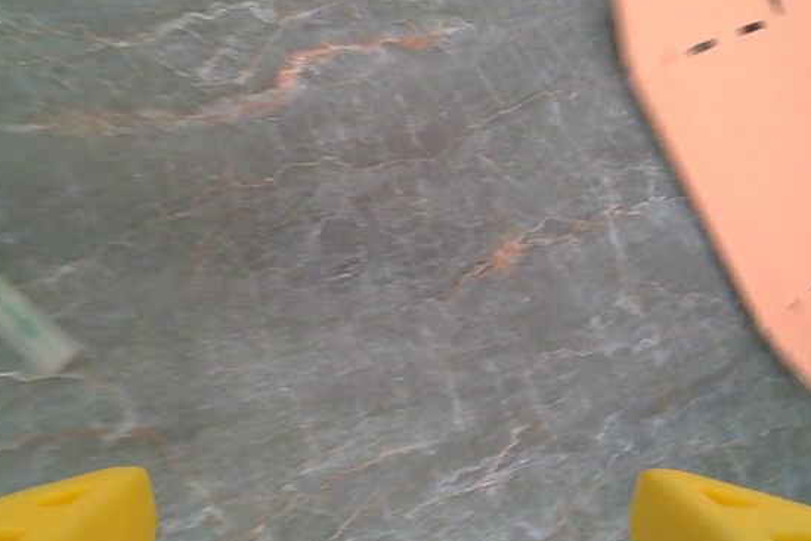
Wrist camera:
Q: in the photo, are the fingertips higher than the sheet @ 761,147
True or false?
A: false
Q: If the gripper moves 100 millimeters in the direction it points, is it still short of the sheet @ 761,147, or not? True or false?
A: true
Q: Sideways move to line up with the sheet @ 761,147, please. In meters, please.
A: 0.202 meters to the right
